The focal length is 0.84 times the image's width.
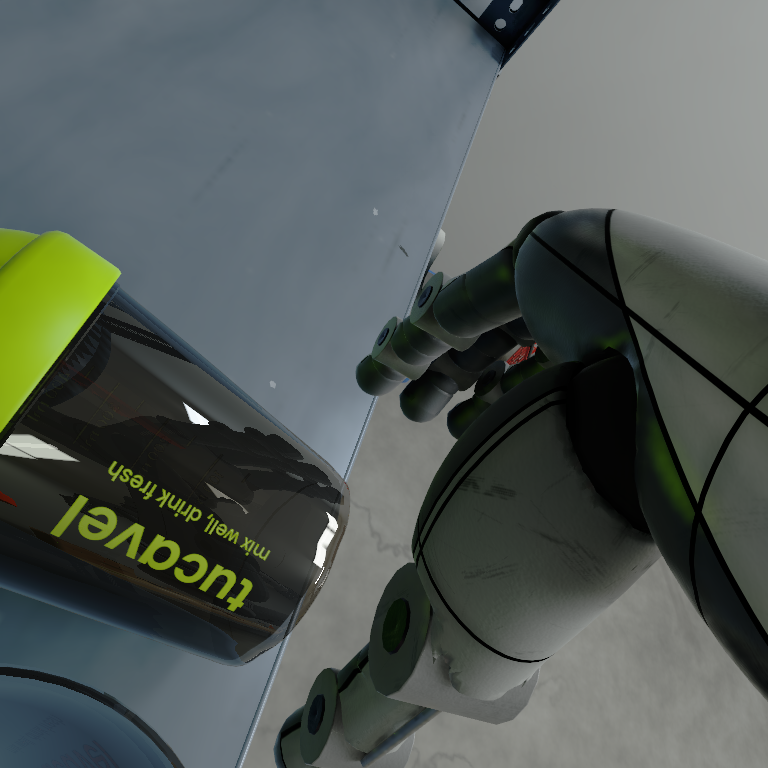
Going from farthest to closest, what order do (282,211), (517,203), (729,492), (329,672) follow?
(517,203)
(282,211)
(329,672)
(729,492)

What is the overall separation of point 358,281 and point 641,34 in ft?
6.011

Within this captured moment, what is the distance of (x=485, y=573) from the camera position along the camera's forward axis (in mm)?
91

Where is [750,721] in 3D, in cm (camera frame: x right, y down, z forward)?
(136.4, 125.6, 242.3)

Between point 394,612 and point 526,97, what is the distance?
2.119 metres

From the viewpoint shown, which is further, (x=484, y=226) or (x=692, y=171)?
(x=484, y=226)

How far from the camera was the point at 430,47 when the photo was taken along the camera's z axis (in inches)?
21.03

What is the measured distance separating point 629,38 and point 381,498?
1.469 metres

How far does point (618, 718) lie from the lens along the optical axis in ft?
6.769

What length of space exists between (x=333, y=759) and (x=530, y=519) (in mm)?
73

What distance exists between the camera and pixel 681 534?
0.068 meters

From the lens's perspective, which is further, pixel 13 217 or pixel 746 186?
pixel 746 186

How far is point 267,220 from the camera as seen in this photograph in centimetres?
33.5

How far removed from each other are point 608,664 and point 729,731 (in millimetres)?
619

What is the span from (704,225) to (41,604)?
2310 millimetres

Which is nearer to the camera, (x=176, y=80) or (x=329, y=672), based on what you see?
(x=329, y=672)

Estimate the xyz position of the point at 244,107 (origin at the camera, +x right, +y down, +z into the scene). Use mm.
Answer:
(-78, -156, 366)

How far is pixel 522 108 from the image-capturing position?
78.90 inches

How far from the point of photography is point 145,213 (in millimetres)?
293

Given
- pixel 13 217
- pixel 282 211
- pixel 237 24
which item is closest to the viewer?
pixel 13 217

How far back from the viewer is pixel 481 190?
2.238 m

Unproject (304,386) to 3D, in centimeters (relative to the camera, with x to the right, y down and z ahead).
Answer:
(-3.6, 0.1, 29.9)

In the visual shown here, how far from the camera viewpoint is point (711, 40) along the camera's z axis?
174.6 cm
